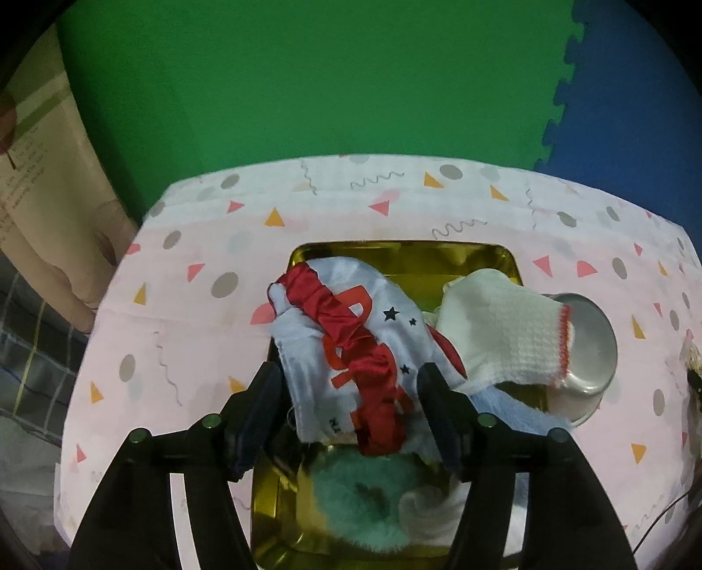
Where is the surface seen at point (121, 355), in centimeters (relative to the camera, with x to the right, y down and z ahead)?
(-25.7, 6.5, 21.9)

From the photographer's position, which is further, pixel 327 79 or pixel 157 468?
pixel 327 79

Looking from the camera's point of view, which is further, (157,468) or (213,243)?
(213,243)

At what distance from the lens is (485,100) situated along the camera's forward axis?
249mm

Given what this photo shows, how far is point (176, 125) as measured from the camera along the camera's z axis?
301 mm

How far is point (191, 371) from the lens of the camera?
20.6 cm

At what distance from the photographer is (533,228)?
25.4 cm

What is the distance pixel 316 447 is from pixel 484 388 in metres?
0.109

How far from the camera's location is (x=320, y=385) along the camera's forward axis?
0.420ft

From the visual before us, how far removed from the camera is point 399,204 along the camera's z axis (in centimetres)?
28.4

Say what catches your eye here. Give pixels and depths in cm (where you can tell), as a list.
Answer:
- table (198, 307): 24.0 cm
- knit glove (505, 333): 12.3 cm
- white-and-red satin cloth (351, 351): 13.4 cm
- gold metal tray (408, 254): 20.7 cm
- metal bowl (592, 351)

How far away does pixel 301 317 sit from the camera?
0.151 metres

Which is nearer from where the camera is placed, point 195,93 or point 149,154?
point 195,93

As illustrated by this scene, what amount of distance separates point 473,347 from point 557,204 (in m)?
0.298

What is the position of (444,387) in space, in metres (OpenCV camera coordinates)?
(0.036, 0.034, 0.094)

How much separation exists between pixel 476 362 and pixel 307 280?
104mm

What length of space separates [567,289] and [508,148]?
0.225 m

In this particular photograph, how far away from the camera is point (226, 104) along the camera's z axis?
0.283m
